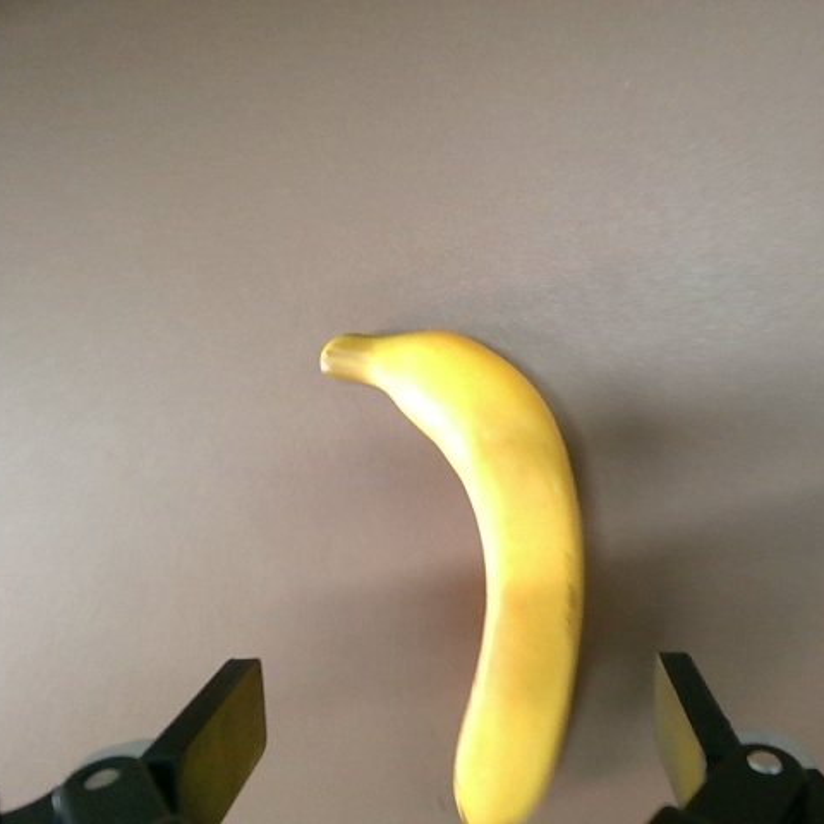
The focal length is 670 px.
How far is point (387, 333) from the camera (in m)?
0.250
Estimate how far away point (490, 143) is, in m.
0.237
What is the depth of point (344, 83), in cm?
24.5
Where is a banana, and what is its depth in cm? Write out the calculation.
Location: (471, 402)
Opposite edges: (419, 331), (554, 766)
Span in the image = sqrt((554 - 419)^2 + (766 - 331)^2) = 455 px
True span ≈ 15.6 cm
Depth = focal length * true span / span in the image = 670 * 15.6 / 455 = 23.0 cm
